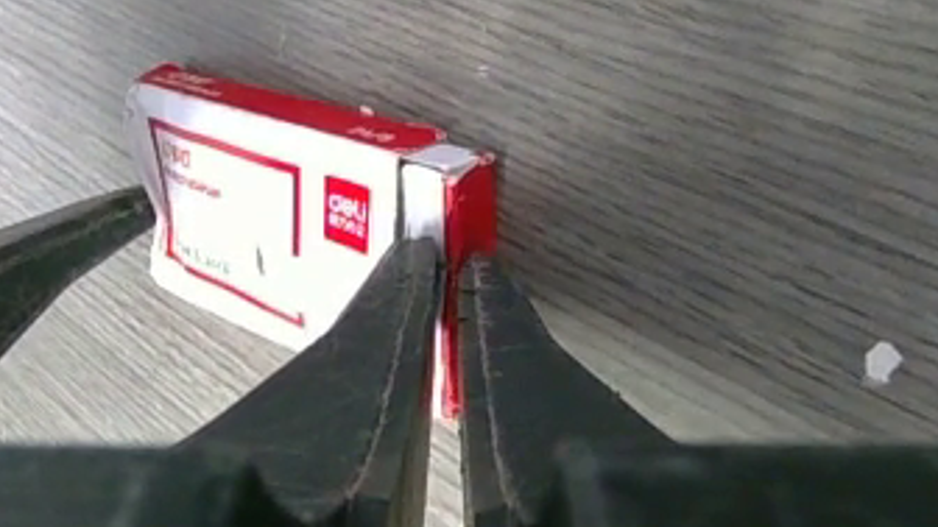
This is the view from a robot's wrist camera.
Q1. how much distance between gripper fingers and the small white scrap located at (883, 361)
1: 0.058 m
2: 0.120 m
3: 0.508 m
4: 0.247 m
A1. 1: 0.058 m

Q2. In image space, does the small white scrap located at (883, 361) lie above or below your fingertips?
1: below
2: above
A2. 1: below

